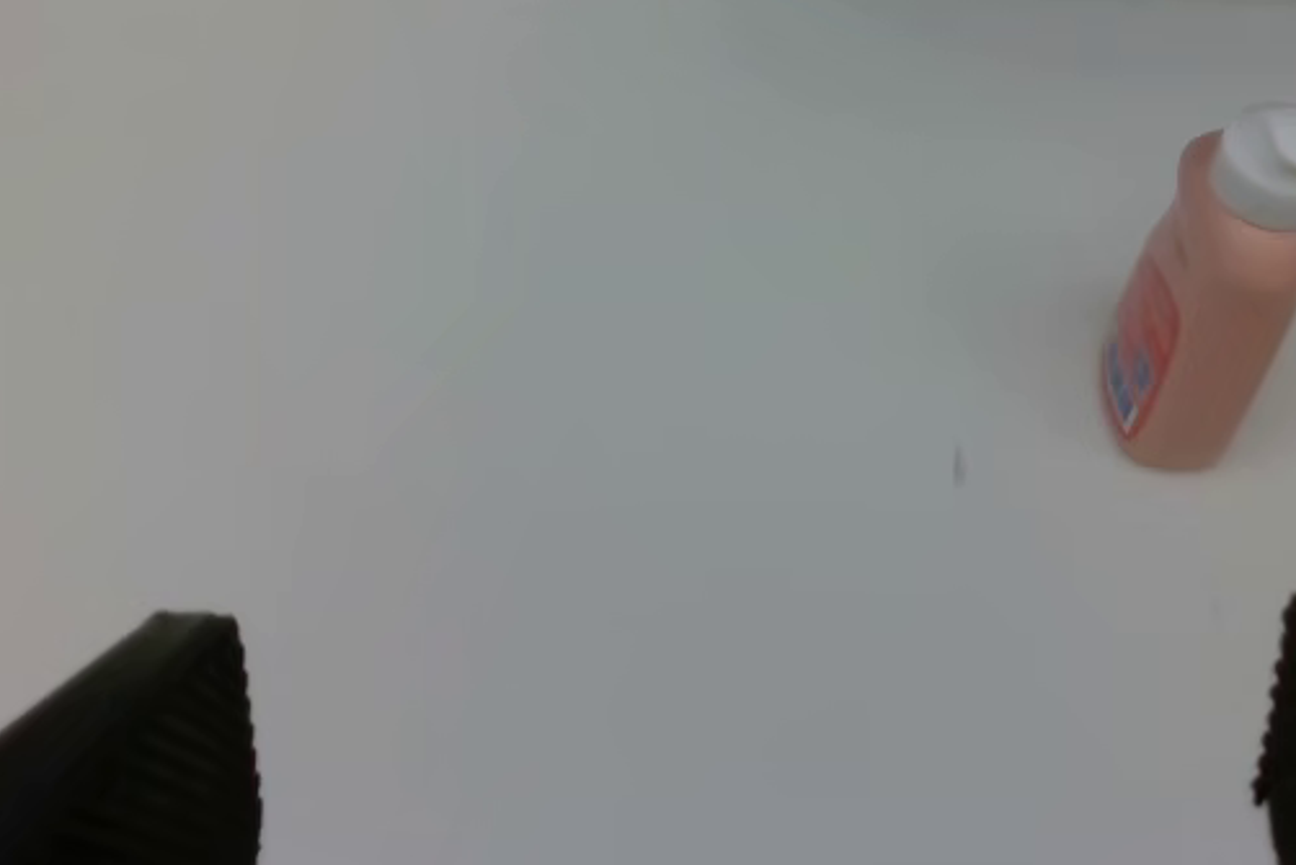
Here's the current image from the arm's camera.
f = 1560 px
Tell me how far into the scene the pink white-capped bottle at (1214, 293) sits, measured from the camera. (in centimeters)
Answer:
35.1 centimeters.
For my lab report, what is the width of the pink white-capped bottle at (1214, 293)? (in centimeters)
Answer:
3.9 centimeters.
